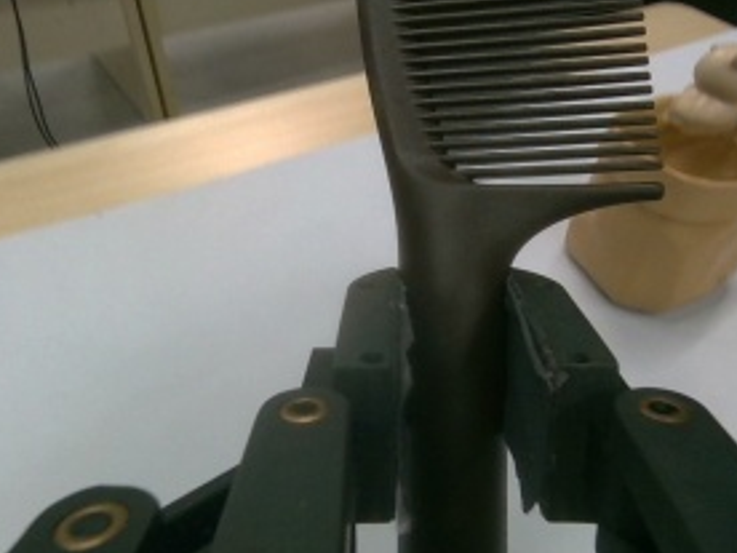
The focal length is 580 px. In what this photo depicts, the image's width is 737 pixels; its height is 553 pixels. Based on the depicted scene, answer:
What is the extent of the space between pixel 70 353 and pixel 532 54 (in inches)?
8.67

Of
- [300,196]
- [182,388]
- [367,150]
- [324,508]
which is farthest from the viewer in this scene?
[367,150]

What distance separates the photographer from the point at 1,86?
142.0 cm

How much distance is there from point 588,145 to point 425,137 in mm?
27

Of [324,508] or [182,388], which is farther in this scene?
[182,388]

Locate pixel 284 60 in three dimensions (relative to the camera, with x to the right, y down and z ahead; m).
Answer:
(-0.245, -0.635, 1.720)

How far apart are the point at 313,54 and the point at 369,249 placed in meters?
1.601

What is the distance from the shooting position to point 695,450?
6.1cm

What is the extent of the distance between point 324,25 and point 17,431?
6.014ft

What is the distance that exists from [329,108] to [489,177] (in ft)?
1.133

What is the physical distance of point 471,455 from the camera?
8.6 centimetres

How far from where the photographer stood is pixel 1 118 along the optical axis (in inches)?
52.80

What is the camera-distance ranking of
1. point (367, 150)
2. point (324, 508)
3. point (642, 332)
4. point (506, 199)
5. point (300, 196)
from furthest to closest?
point (367, 150) → point (300, 196) → point (642, 332) → point (506, 199) → point (324, 508)

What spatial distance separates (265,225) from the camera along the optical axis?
0.297 m

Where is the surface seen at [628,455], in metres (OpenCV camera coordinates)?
(0.030, 0.020, 0.065)

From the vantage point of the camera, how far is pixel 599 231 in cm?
25.4

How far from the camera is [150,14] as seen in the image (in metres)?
1.273

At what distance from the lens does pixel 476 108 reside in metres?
0.086

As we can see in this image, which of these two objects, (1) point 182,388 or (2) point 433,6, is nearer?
(2) point 433,6

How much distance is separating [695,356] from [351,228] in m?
0.172

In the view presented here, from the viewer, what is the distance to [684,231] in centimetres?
22.5

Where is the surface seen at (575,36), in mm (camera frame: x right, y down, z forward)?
(33, -38, 91)

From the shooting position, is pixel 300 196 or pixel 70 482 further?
pixel 300 196
